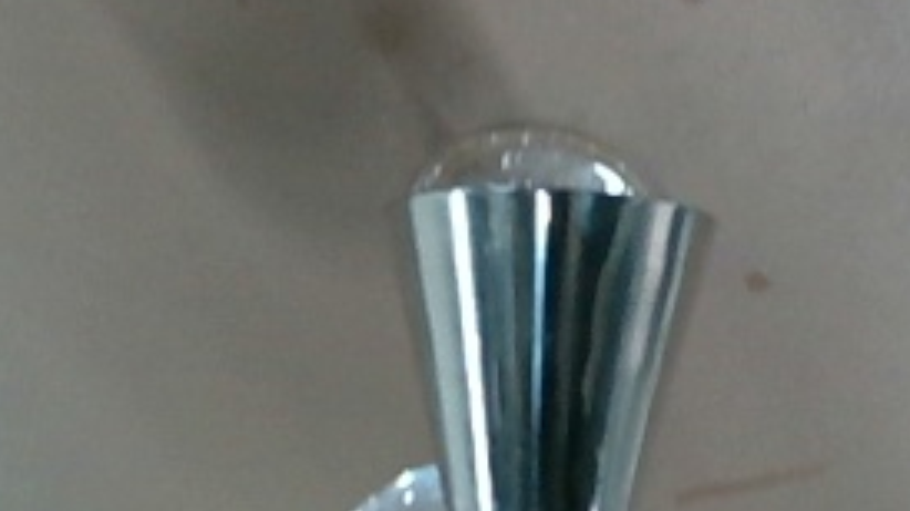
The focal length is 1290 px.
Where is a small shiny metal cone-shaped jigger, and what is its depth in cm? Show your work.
Position in the image: (552, 267)
Edges: (422, 350), (649, 412)
Size in the image = sqrt((649 - 422)**2 + (412 - 350)**2) = 235 px
Actual size ~ 2.7 cm
Distance from the camera = focal length * actual size / size in the image = 1290 * 2.7 / 235 = 14.8 cm
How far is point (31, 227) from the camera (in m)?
0.351
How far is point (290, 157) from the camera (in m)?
0.335
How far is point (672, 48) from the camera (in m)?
0.313
